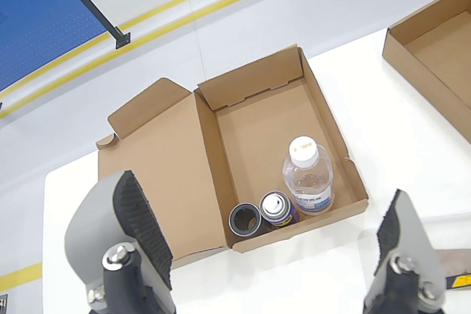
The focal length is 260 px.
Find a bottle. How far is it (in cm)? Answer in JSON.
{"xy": [308, 174], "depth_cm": 29.2}
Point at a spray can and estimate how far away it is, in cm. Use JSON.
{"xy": [278, 209], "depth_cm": 34.0}
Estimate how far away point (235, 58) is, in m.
1.711
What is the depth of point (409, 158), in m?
0.427
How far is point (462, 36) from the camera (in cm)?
47.3
